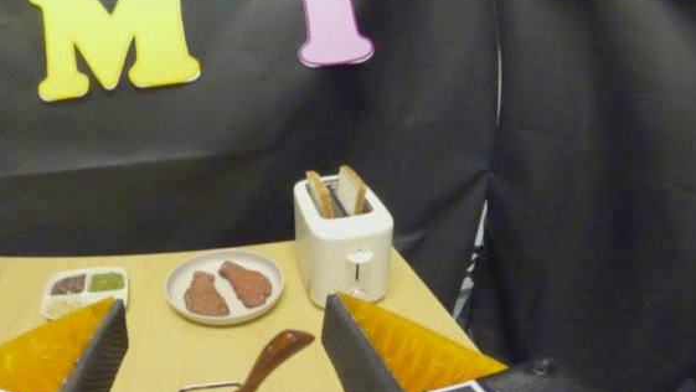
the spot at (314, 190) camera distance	636 millimeters.
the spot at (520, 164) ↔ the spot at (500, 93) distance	215 millimeters.
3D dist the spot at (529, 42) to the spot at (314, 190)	688 millimeters.
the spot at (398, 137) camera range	975 millimeters.
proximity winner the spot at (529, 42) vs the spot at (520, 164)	The spot at (529, 42).
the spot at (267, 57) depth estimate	783 millimeters.
